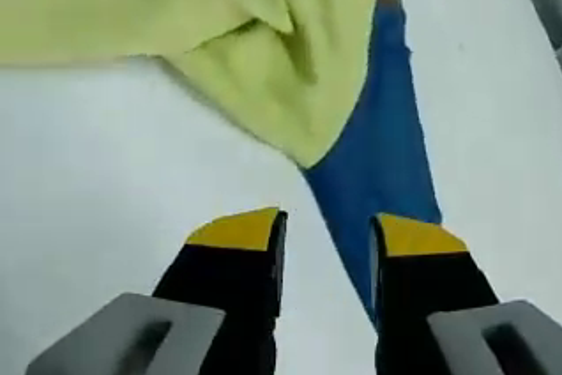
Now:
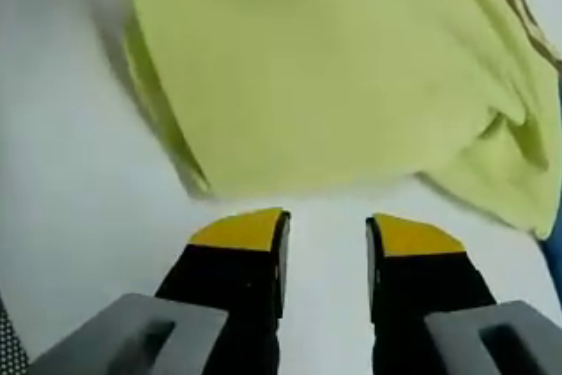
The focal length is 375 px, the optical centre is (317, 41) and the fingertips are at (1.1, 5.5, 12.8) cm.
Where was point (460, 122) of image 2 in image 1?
[207, 15]
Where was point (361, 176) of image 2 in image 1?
[97, 53]
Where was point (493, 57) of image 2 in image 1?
out of view
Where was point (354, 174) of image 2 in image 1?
[91, 51]
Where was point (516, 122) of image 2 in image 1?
[279, 28]
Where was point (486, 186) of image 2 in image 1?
[238, 91]
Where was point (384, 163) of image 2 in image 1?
[121, 45]
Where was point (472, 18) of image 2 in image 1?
out of view
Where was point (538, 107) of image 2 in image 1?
[326, 22]
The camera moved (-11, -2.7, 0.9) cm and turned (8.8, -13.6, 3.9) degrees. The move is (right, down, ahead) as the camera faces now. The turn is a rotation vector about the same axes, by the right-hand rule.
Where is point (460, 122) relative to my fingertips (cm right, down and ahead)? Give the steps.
Same point in image 1: (207, 15)
Lens distortion: too large to triangulate
Depth: about 20.3 cm
Right of the camera: about 8.3 cm
Down from the camera: about 4.7 cm
From the fingertips = (right, down, depth) - fingertips = (8.3, 4.7, 20.3) - (1.1, 5.5, 12.8) = (7.2, -0.8, 7.5) cm
Between the fingers? no
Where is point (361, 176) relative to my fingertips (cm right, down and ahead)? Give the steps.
Same point in image 1: (97, 53)
Lens distortion: too large to triangulate
Depth: about 17.4 cm
Right of the camera: about 2.1 cm
Down from the camera: about 6.5 cm
From the fingertips = (right, down, depth) - fingertips = (2.1, 6.5, 17.4) - (1.1, 5.5, 12.8) = (1.0, 1.0, 4.6) cm
Between the fingers? no
